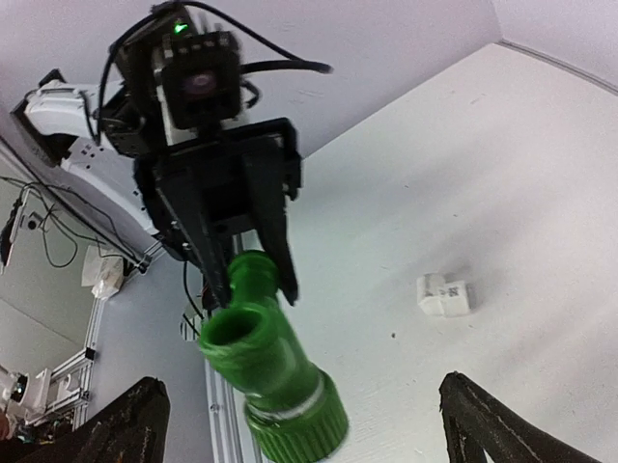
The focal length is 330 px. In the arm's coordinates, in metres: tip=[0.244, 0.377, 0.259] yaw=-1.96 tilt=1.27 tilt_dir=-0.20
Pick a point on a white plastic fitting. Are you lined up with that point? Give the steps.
White plastic fitting: pixel (440, 298)
Spot straight below the gripper: (309, 398)
Gap right in the picture ≈ 0.029 m
Gap up in the picture ≈ 0.143 m
Picture right, in the arm's axes = (cos(yaw), sin(yaw)) = (cos(-1.96), sin(-1.96)) = (-0.379, -0.925)
Picture up, in the arm's axes = (-sin(yaw), cos(yaw)) = (0.925, -0.379)
Move = gap right * picture right + gap up * picture up = 0.029 * (-0.379, -0.925) + 0.143 * (0.925, -0.379) = (0.121, -0.081) m
Target = tip + move = (0.244, 0.377) + (0.121, -0.081) = (0.365, 0.296) m
Length of the move = sqrt(0.121^2 + (-0.081)^2) = 0.146 m
Lined up (within 0.02 m)? 0.146 >= 0.02, so no
